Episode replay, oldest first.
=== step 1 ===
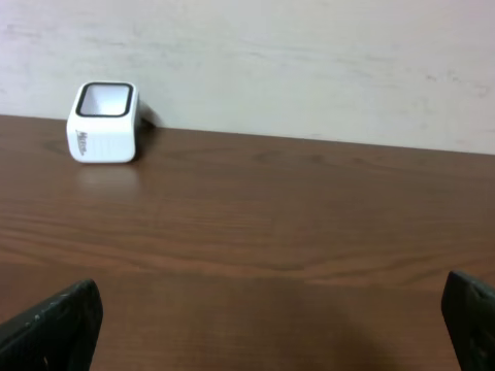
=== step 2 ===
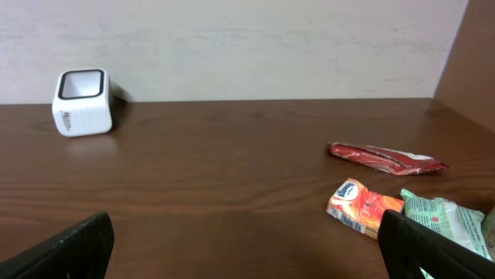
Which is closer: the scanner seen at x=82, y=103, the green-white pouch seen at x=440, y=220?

the green-white pouch

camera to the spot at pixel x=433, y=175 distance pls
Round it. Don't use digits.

sixteen inches

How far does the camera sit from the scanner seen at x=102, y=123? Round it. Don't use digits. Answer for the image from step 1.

eighteen inches

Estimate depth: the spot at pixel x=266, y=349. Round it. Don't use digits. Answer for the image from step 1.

ten inches

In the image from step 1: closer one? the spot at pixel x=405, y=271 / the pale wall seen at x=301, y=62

the spot at pixel x=405, y=271

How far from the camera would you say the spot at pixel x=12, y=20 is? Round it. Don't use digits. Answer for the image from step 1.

twenty-two inches

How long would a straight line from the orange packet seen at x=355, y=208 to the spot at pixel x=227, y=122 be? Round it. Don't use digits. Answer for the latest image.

twelve inches

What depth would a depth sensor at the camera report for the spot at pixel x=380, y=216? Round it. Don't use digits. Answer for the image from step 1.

sixteen inches

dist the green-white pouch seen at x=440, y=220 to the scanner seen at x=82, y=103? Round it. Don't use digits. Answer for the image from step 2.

twenty-one inches

